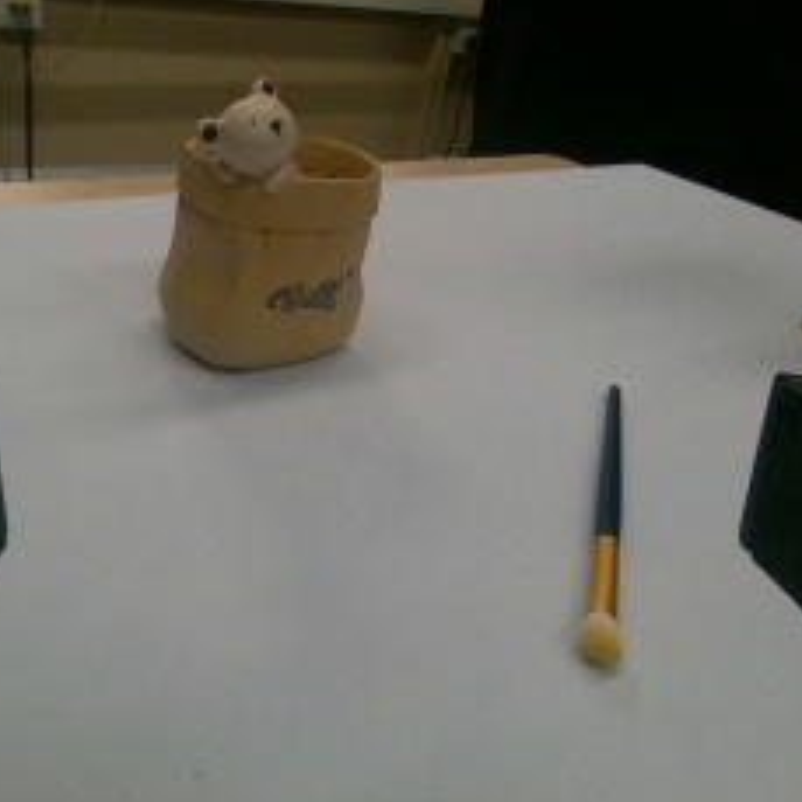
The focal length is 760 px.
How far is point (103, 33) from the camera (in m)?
1.50
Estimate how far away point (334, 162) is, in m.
0.32
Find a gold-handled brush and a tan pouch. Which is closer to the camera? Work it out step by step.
Gold-handled brush: pixel (600, 642), depth ~ 19.5 cm
Tan pouch: pixel (260, 274), depth ~ 27.8 cm
Compare the depths: 19.5 < 27.8
Answer: gold-handled brush
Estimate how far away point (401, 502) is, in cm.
24.5
